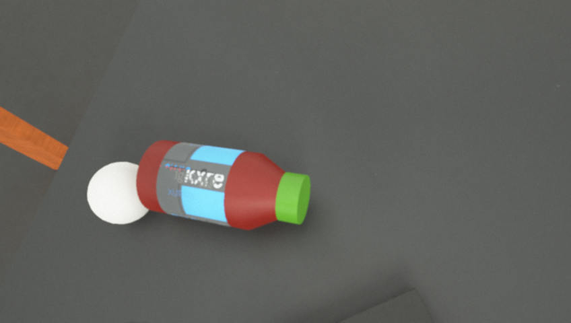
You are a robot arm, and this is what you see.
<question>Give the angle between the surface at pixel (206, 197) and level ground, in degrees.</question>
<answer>37</answer>
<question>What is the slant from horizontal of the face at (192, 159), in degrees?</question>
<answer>16</answer>
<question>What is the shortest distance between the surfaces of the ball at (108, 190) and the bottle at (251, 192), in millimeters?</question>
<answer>5</answer>
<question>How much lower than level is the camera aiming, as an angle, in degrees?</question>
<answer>63</answer>
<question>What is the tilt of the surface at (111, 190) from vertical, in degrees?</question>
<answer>66</answer>
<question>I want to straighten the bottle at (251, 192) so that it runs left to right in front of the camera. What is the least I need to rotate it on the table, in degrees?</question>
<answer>14</answer>
